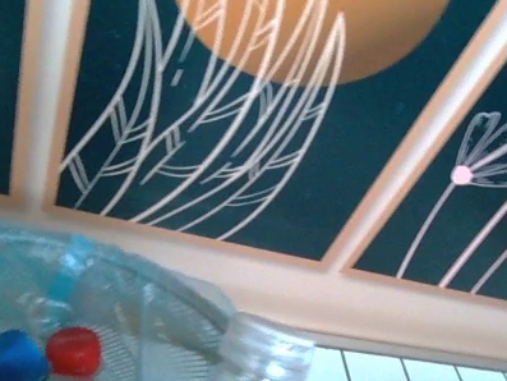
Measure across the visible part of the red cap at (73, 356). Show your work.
Real size ≈ 2.7 cm
Edges: (73, 327), (73, 376)
Apparent size = 376 - 327 = 49 px
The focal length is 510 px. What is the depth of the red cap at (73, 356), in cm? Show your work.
Distance = focal length × real size / apparent size = 510 × 2.7 / 49 = 28.1 cm
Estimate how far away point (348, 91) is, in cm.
45.7
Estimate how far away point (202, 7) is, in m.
0.39
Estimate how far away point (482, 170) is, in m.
0.54
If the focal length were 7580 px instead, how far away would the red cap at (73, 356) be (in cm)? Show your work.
Distance = focal length × real size / apparent size = 7580 × 2.7 / 49 = 417.7 cm
